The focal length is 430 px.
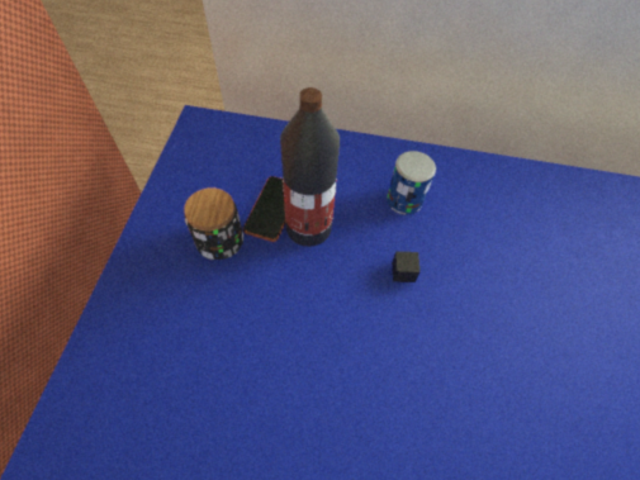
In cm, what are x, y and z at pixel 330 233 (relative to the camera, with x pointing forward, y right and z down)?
(82.1, 2.0, -1.2)

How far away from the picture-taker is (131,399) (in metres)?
0.652

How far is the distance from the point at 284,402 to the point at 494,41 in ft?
2.971

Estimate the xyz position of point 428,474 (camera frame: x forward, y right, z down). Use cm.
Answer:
(60.6, 15.9, 34.2)

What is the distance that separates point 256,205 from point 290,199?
159mm

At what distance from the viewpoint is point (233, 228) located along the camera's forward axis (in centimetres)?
73.3

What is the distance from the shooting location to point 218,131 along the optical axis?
0.959 meters

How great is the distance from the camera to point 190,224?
715 millimetres

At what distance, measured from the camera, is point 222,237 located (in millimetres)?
725

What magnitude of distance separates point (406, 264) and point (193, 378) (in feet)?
1.310

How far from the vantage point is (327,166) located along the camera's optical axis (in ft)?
2.073

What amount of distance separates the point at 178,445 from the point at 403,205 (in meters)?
0.560

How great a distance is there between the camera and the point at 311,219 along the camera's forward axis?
73.2cm

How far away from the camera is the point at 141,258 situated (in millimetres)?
783

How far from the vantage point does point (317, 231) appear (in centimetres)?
76.7

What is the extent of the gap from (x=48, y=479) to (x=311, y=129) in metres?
0.603

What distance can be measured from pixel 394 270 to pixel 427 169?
0.639 feet

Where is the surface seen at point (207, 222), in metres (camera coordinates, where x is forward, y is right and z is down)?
(0.699, -0.182, -0.029)
